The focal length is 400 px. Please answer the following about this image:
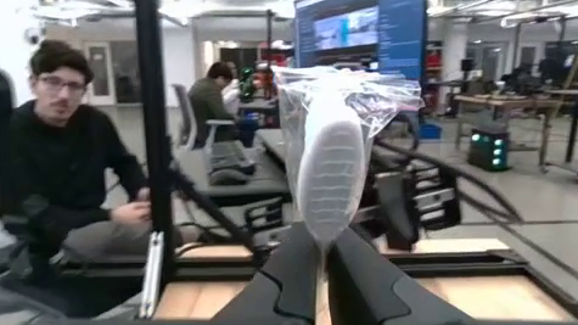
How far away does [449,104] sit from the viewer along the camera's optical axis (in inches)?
242.90

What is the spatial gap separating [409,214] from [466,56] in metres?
6.09

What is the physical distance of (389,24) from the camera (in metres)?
1.12

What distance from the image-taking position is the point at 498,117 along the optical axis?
5.85 meters

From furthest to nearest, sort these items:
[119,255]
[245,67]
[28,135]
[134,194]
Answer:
[245,67] → [134,194] → [28,135] → [119,255]

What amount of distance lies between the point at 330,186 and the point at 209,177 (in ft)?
3.88

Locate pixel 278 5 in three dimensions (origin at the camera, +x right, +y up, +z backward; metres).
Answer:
(-0.146, 2.070, -5.270)

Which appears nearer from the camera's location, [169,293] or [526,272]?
[169,293]

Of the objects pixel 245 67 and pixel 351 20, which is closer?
pixel 351 20

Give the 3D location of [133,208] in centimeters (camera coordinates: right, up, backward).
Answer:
(-55.1, -16.4, -138.5)

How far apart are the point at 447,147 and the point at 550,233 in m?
3.05

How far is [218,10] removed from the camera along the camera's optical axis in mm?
5305

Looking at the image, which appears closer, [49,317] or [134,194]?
[49,317]

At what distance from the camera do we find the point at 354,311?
7.0 cm

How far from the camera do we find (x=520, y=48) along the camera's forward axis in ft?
18.16

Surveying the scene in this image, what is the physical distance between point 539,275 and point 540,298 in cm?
6.5

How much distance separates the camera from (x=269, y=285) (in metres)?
0.07

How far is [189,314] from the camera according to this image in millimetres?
676

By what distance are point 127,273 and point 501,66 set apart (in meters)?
6.16

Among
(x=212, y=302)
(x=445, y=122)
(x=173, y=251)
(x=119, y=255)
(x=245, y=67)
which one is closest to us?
(x=212, y=302)

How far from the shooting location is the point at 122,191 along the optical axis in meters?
1.82

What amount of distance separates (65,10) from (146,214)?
4.47 m

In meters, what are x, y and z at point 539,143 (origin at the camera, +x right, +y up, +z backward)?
(3.652, 0.281, -5.805)
